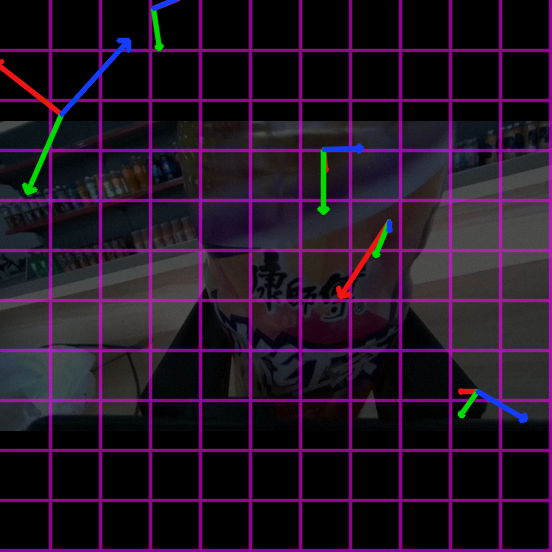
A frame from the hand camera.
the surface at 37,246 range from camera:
220.6 cm
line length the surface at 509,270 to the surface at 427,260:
13.2 cm
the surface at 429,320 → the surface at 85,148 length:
236.1 cm
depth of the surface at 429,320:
40.9 cm
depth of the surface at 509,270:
47.4 cm
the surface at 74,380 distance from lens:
40.9 cm
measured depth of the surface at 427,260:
49.2 cm
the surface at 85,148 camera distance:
193.3 cm
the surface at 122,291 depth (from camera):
59.5 cm
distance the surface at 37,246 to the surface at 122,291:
225.6 cm
